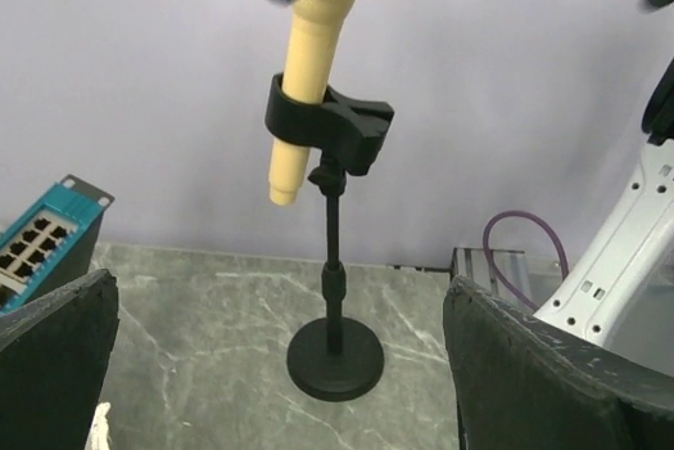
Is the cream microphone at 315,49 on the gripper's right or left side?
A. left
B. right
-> B
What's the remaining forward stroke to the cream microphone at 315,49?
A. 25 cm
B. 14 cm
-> A
